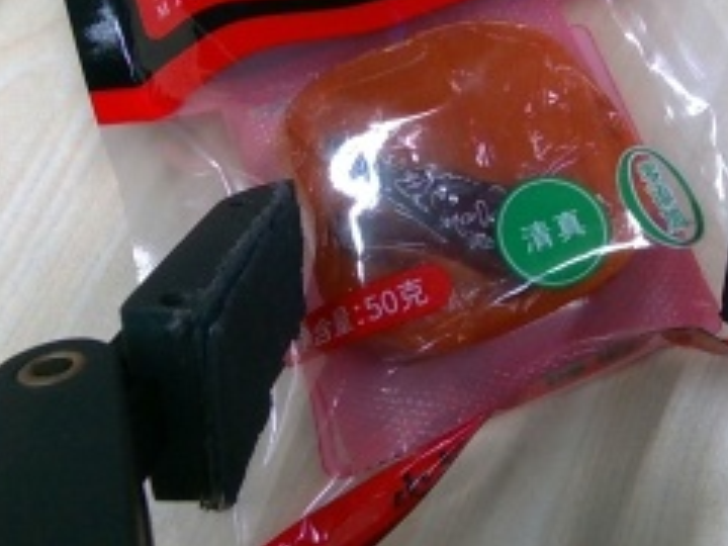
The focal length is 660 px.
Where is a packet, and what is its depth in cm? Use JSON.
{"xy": [371, 28], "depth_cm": 12.5}
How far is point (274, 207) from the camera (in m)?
0.09
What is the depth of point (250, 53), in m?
0.12
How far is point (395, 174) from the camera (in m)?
0.10
